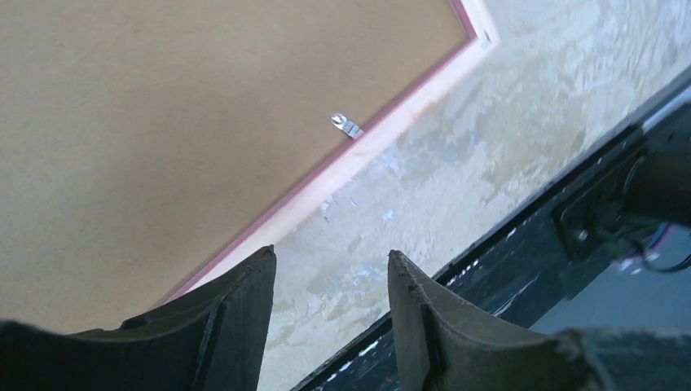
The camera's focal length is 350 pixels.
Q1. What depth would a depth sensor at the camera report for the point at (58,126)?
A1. The camera is separated from the point at (58,126) by 16.5 cm.

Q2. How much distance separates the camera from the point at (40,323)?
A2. The camera is separated from the point at (40,323) by 18.0 cm.

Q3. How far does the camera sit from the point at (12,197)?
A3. The range from the camera to the point at (12,197) is 16.6 cm.

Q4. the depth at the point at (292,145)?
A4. In this image, the depth of the point at (292,145) is roughly 20.4 cm.

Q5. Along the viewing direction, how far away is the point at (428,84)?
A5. Relative to the camera, the point at (428,84) sits at a depth of 21.3 cm.

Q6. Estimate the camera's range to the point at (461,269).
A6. The camera depth at the point at (461,269) is 29.6 cm.

